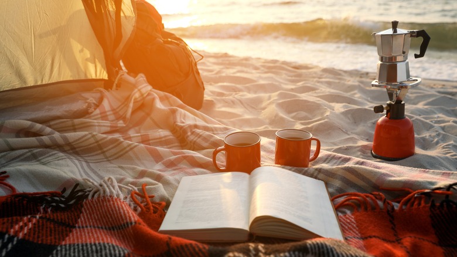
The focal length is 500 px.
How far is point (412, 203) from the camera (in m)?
0.955
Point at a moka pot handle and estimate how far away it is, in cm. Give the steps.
Pixel: (423, 41)
Edges: (421, 30), (422, 56)
Apparent span = √((422 − 421)² + (56 − 30)²) = 26 px
Actual span ≈ 6.1 cm
Distance = focal length × actual span ÷ apparent span = 500 × 6.1 ÷ 26 = 117.3 cm
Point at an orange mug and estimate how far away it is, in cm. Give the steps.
Pixel: (239, 152)
Edges: (215, 166), (259, 141)
Apparent span = √((259 − 215)² + (166 − 141)²) = 51 px
Actual span ≈ 11.0 cm
Distance = focal length × actual span ÷ apparent span = 500 × 11.0 ÷ 51 = 107.8 cm
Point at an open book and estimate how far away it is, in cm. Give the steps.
Pixel: (252, 206)
Edges: (169, 208), (333, 206)
Apparent span = √((333 − 169)² + (208 − 206)²) = 164 px
Actual span ≈ 29.8 cm
Distance = focal length × actual span ÷ apparent span = 500 × 29.8 ÷ 164 = 90.9 cm
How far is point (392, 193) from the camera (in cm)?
101.6
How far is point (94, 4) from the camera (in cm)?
150.0
